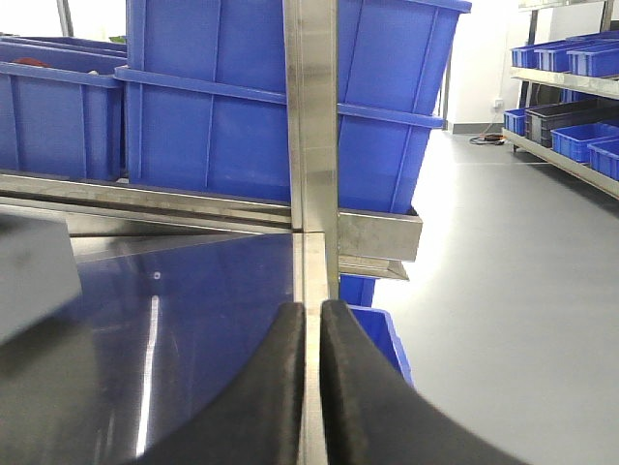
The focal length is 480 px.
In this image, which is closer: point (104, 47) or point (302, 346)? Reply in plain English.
Of point (302, 346) and point (104, 47), the one nearer the lens is point (302, 346).
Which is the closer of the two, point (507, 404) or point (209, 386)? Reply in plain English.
Weighing point (507, 404) against point (209, 386) for camera distance, the nearer is point (209, 386).
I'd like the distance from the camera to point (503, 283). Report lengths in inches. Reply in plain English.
From the look of it, point (503, 283) is 83.4 inches from the camera.
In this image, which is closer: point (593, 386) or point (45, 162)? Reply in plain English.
Looking at point (593, 386) and point (45, 162), what sits nearer the lens is point (45, 162).
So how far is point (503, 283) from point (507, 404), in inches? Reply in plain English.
From point (503, 283) to point (507, 404) it is 32.3 inches.
